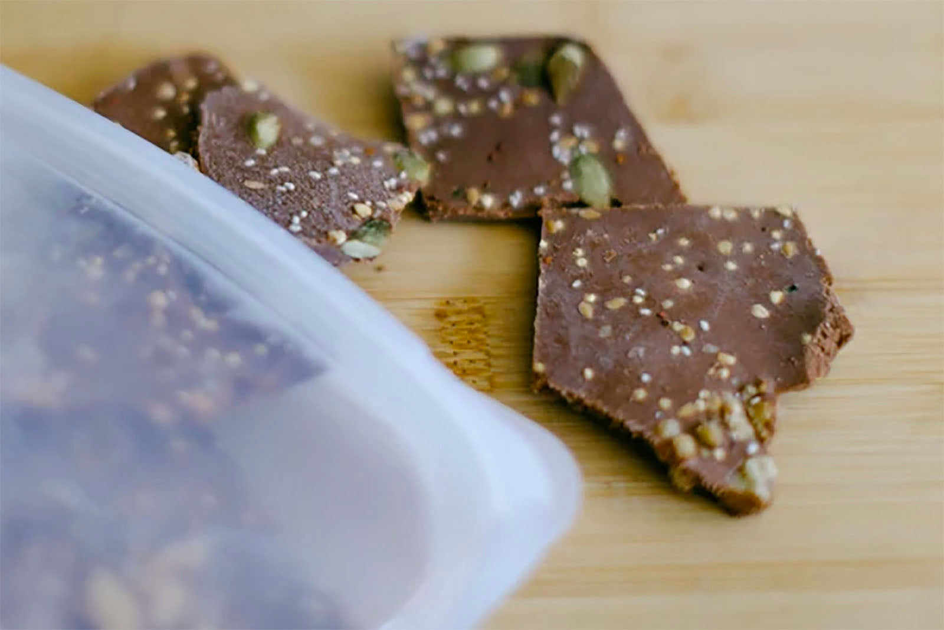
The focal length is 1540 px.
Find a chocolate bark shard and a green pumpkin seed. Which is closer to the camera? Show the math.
Chocolate bark shard: pixel (687, 330), depth ≈ 27.1 cm
Green pumpkin seed: pixel (566, 70), depth ≈ 30.1 cm
Depths: 27.1 < 30.1
Closer to the camera: chocolate bark shard
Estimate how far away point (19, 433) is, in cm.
23.9
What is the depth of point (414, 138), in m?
0.294
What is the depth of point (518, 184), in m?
0.290
